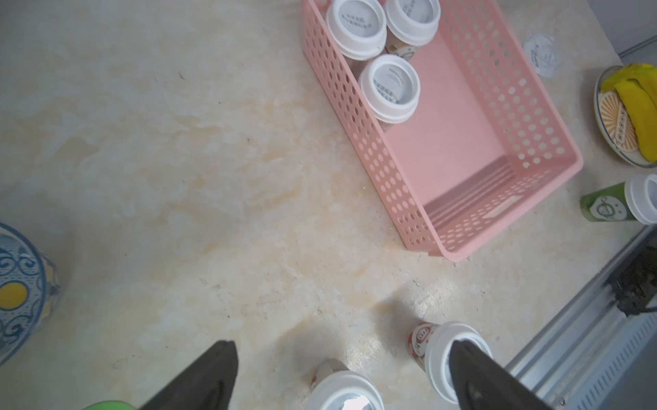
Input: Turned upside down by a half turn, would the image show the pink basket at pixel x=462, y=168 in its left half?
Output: Yes
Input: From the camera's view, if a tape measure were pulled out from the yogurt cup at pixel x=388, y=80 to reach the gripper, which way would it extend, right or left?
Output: Left
